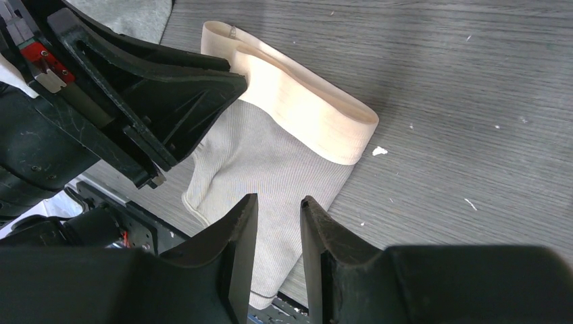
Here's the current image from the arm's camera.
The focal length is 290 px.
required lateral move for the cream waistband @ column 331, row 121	right
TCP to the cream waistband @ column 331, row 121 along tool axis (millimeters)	62
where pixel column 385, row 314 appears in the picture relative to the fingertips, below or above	below
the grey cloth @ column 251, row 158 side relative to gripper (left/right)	left
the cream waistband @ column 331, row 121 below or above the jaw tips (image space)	above
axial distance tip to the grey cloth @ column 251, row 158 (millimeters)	86
